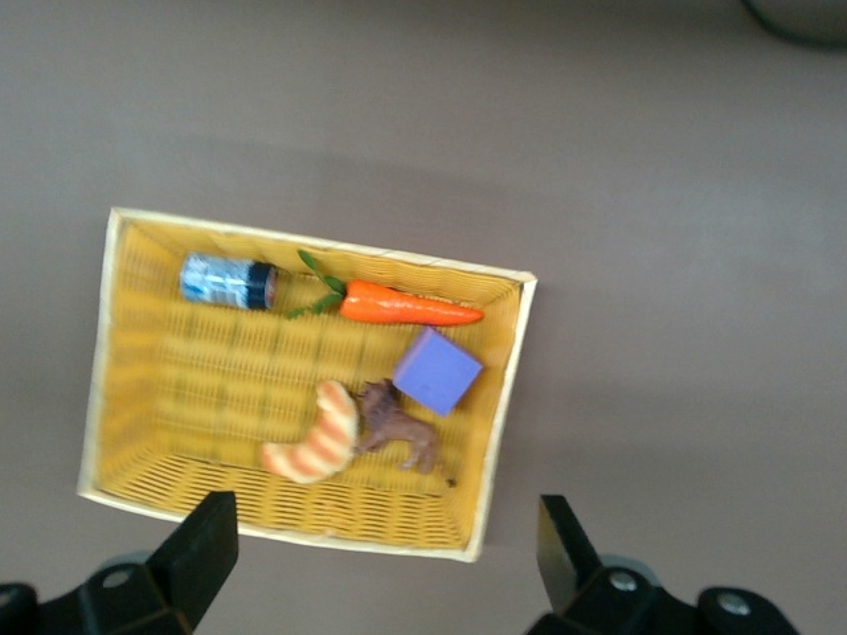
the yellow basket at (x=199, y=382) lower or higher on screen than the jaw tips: Higher.
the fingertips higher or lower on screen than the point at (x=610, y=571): Higher.
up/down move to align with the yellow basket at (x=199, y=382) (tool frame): Down by 5.1 cm.
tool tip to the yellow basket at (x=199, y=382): 44.0 cm.
